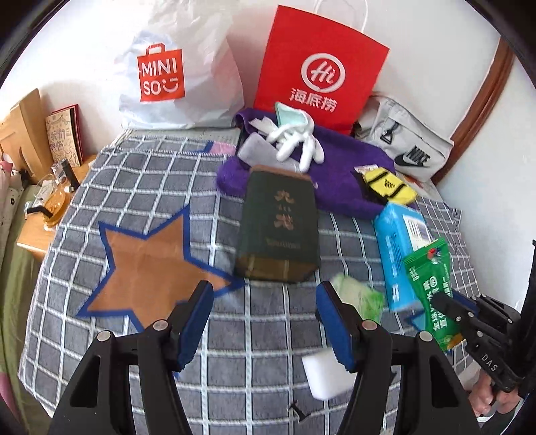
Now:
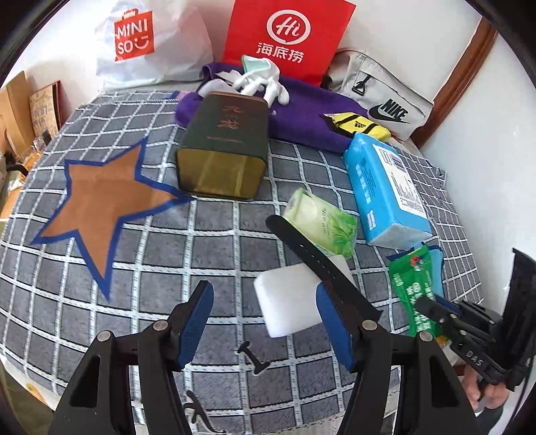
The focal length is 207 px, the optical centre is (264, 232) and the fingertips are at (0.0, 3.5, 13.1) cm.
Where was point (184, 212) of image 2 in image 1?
[240, 298]
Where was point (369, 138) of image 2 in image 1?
[399, 208]
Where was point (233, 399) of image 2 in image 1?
out of view
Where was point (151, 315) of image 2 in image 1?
[219, 387]
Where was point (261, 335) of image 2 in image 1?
[306, 395]
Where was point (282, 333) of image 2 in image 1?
[324, 396]
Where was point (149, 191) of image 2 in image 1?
[202, 275]
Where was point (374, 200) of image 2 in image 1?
[400, 275]
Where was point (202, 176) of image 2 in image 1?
[253, 261]
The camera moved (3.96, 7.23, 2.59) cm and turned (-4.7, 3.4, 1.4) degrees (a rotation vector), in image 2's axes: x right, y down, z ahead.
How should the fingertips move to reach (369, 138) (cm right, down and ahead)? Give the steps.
Match in image 1: (399, 208)
Lens distortion: too large to triangulate
Estimated depth ≈ 24.8 cm
Right of the camera ≈ 15.1 cm
Down from the camera ≈ -13.6 cm
From the fingertips = (right, down, depth) − fingertips = (15.1, -13.6, 24.8) − (0.0, 3.5, 13.1) = (15.1, -17.1, 11.7) cm
Between the fingers? no
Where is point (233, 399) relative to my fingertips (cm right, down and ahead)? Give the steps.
Match in image 1: out of view, so can't triangulate
Estimated depth ≈ 11.9 cm
Right of the camera ≈ -2.4 cm
Down from the camera ≈ 12.8 cm
From the fingertips = (right, down, depth) − fingertips = (-2.4, 12.8, 11.9) − (0.0, 3.5, 13.1) = (-2.4, 9.3, -1.2) cm
Between the fingers? no
